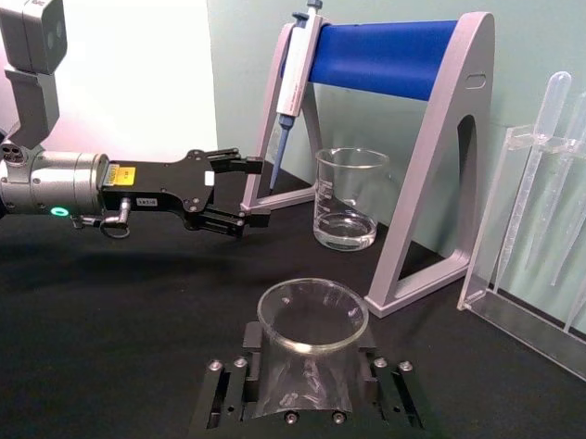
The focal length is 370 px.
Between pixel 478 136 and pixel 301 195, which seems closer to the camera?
pixel 478 136

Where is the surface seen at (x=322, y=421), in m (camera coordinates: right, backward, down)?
(0.008, -0.099, 0.055)

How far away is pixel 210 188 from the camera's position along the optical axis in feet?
1.08

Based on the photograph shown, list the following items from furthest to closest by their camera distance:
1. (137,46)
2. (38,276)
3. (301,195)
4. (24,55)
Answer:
(137,46)
(301,195)
(38,276)
(24,55)

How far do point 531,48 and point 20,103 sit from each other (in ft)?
1.40

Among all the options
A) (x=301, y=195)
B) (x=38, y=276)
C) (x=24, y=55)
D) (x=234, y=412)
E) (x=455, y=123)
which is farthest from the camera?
(x=301, y=195)

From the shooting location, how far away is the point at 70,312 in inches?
13.97

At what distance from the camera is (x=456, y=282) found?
41.9 centimetres

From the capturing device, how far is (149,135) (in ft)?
3.21

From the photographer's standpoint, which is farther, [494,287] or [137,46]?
[137,46]

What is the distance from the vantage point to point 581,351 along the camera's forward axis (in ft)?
1.06

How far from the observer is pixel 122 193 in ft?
1.03

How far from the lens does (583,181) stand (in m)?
0.32

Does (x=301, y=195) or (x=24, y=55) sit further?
(x=301, y=195)

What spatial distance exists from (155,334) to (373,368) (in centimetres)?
25.2

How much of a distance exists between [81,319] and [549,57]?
1.635ft

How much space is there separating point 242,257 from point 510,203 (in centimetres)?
29.6

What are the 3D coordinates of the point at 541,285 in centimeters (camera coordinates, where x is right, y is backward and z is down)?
(25.6, -37.5, 6.8)

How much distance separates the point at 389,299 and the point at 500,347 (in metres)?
0.10

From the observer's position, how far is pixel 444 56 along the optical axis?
30.1 cm

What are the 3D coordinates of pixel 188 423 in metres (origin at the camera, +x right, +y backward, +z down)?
(-0.073, -0.254, 0.144)

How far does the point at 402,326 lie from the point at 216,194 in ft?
1.33

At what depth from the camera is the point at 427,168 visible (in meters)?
0.32
